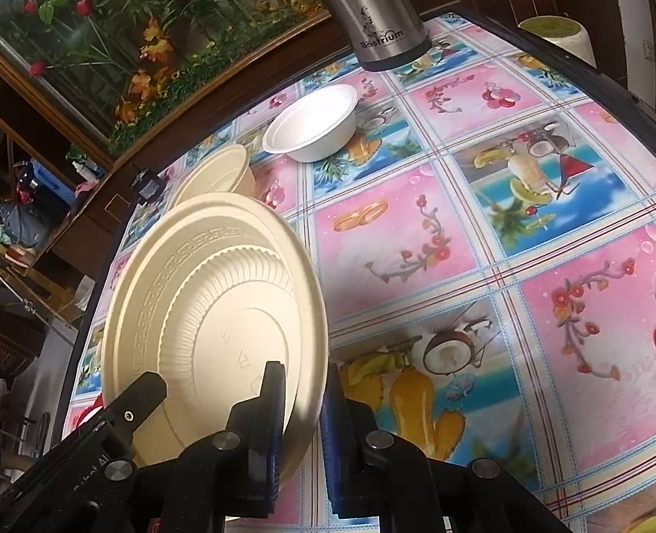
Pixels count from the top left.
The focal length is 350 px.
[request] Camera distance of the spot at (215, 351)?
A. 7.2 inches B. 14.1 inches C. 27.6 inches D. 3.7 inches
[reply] A
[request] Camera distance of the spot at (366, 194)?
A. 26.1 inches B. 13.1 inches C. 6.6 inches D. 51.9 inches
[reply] B
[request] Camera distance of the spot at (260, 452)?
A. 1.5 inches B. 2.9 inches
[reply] B
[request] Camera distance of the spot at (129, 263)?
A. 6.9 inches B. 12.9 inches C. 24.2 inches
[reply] A
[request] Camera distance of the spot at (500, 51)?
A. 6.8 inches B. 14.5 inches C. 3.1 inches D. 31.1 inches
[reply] B
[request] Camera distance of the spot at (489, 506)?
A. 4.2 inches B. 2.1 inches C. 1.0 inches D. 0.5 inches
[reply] B
